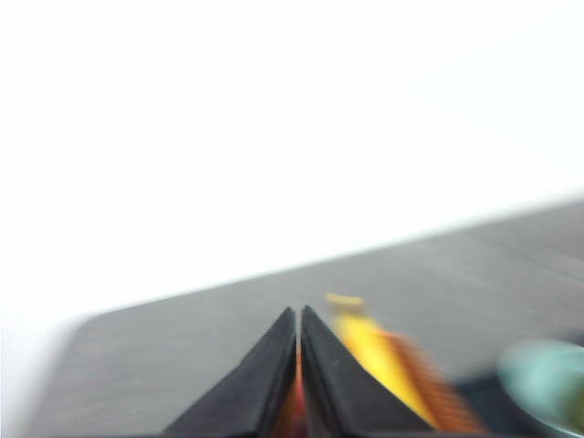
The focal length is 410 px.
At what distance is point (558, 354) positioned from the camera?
499mm

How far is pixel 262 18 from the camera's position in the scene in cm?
65.2

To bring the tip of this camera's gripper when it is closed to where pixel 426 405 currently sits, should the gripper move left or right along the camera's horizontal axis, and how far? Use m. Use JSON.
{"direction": "right", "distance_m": 0.124}

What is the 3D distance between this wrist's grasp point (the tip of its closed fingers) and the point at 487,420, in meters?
0.41

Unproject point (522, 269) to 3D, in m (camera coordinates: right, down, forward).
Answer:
(0.365, 0.082, 0.681)

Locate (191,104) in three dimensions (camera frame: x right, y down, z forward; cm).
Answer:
(-17.3, -18.5, 66.8)

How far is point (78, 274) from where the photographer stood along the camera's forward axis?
2.317 feet

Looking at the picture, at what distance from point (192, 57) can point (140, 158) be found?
0.18 m

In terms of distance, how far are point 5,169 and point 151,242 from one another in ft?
0.78

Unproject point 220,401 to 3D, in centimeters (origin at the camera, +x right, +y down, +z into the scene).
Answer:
(-1.4, 3.3, 7.5)

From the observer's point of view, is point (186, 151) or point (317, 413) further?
point (186, 151)

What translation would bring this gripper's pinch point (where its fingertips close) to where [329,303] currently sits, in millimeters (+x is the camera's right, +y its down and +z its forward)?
(49, 106, 544)

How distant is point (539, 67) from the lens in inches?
31.56

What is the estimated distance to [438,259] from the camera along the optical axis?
2.458 feet

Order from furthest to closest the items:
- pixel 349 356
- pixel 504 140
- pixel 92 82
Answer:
1. pixel 504 140
2. pixel 92 82
3. pixel 349 356

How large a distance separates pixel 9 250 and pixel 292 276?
465mm

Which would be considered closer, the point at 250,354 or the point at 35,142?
the point at 250,354

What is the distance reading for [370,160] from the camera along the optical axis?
0.78 metres

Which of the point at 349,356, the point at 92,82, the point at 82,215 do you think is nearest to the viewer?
the point at 349,356

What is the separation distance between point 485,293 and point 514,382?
181 mm

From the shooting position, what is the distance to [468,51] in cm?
75.4

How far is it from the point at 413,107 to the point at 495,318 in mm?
394

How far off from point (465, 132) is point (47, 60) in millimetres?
719

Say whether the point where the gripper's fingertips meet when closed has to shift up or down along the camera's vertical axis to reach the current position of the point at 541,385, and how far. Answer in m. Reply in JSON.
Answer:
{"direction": "down", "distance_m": 0.155}

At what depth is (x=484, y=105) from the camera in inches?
31.35

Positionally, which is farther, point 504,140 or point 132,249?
point 504,140

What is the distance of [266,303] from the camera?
695mm
